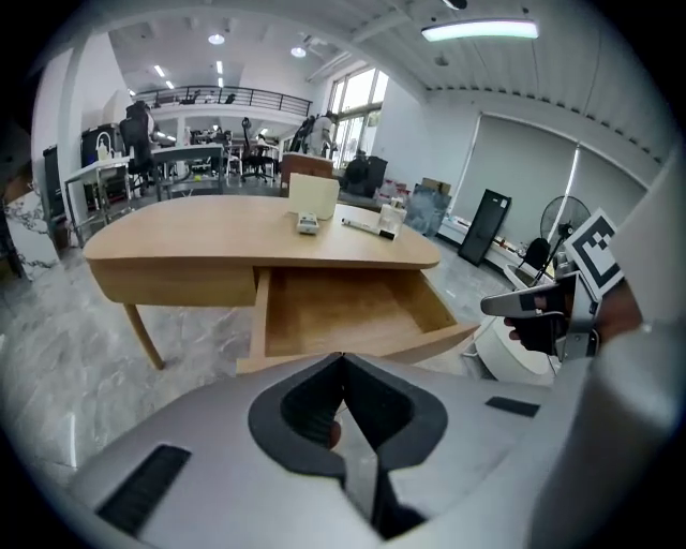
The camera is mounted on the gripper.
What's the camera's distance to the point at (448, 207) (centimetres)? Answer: 257.1 cm
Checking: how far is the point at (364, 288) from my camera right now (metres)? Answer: 0.371 m
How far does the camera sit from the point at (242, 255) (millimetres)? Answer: 202 mm
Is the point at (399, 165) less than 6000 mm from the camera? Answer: Yes
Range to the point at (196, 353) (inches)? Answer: 17.3 in
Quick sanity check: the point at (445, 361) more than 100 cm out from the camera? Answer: No
